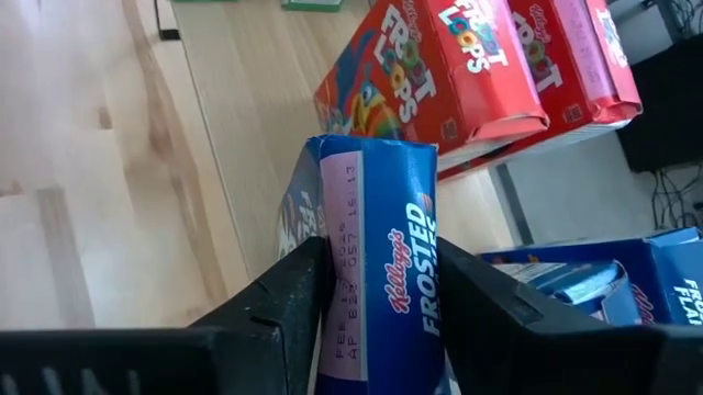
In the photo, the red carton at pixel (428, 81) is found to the right of the gripper.
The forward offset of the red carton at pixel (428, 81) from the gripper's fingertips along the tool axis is 4 cm.
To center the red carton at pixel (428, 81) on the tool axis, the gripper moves 2 cm right and 5 cm up.
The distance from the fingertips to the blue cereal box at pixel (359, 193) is 3 cm.
